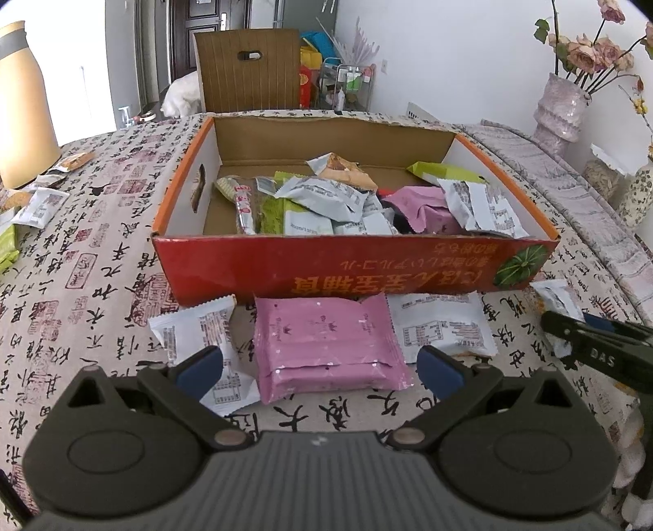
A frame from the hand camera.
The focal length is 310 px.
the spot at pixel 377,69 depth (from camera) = 1.65 m
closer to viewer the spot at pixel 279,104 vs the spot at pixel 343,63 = the spot at pixel 279,104
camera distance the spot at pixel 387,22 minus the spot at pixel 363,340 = 1.20 m
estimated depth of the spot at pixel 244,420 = 0.16 m
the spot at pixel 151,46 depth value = 2.51 m
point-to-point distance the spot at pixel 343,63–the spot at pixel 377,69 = 0.45 m
